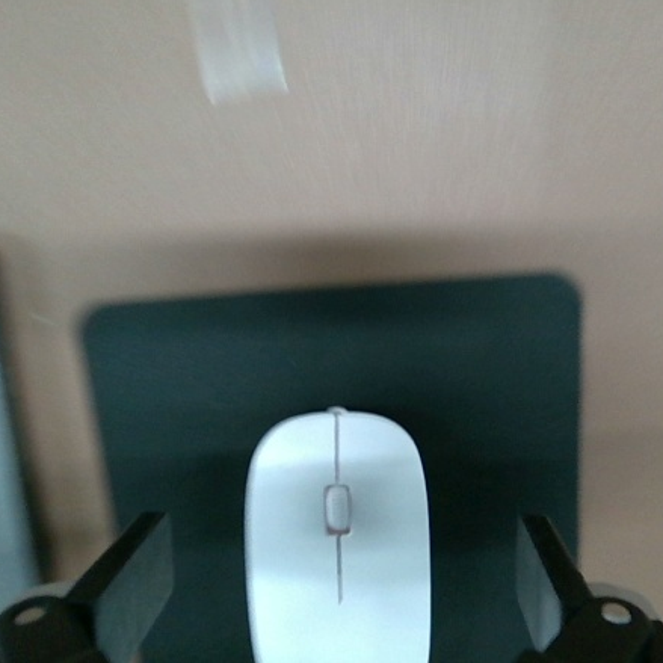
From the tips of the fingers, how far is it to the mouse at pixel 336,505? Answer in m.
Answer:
0.016 m
